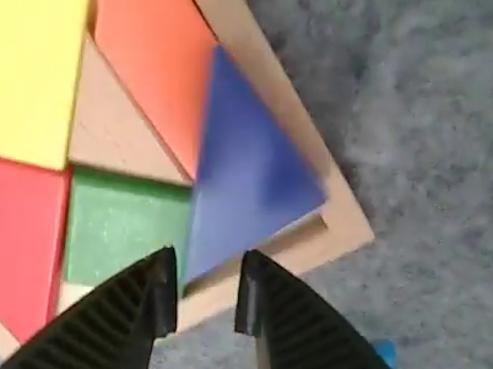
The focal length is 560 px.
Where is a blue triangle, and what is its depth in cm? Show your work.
Position in the image: (248, 168)
Opposite edges: (197, 163), (320, 180)
Span in pixels = √((320 - 197)² + (180 - 163)²) = 124 px
Physical span ≈ 3.4 cm
Distance = focal length · physical span / span in pixels = 560 · 3.4 / 124 = 15.4 cm
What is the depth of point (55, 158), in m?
0.151
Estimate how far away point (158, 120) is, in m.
0.146
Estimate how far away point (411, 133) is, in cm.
14.9
